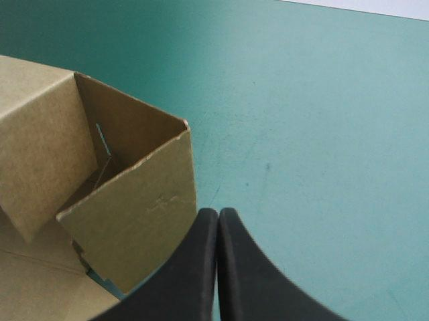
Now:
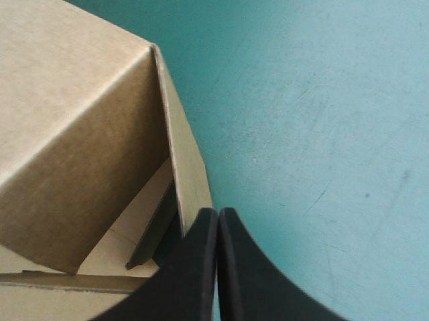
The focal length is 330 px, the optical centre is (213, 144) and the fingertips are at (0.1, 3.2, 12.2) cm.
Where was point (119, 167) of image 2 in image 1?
[59, 153]
